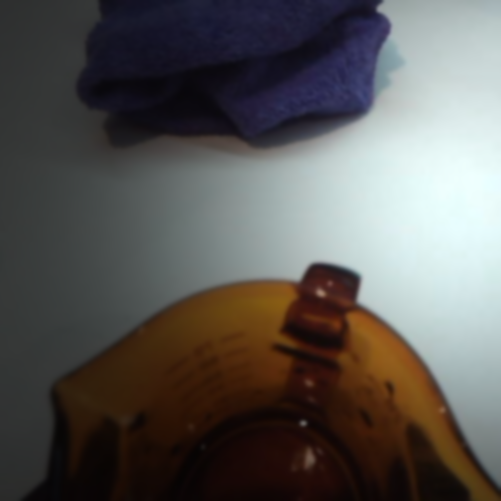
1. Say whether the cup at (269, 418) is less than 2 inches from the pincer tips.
yes
